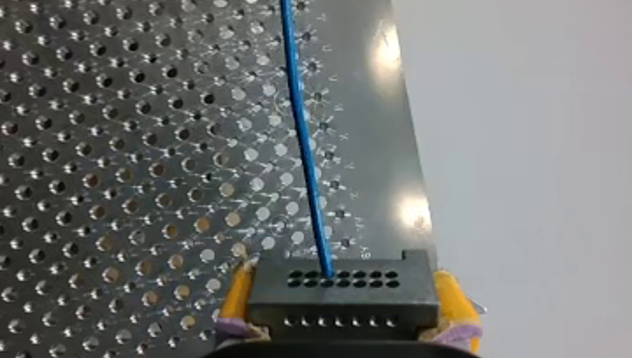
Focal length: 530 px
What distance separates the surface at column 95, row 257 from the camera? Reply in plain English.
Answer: It's 0.337 m away.
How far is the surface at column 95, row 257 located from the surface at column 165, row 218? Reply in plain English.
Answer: ~0.049 m
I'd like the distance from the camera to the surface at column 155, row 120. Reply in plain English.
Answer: Looks like 0.344 m.
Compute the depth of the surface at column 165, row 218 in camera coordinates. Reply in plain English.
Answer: Roughly 0.342 m.
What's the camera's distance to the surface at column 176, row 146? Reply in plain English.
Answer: It's roughly 0.344 m from the lens.
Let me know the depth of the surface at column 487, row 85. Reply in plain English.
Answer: I'd estimate 0.380 m.
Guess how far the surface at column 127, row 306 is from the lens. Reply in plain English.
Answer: I'd say 0.337 m.
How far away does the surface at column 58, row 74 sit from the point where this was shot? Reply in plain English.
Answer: It's roughly 0.340 m from the lens.
